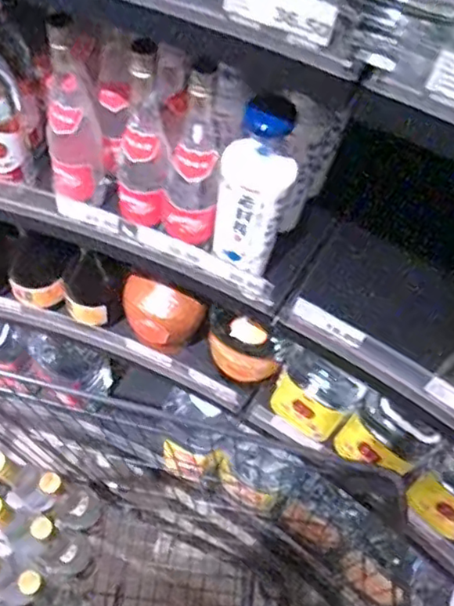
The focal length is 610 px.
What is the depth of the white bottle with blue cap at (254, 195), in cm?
68.6
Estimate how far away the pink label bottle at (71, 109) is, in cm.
72.7
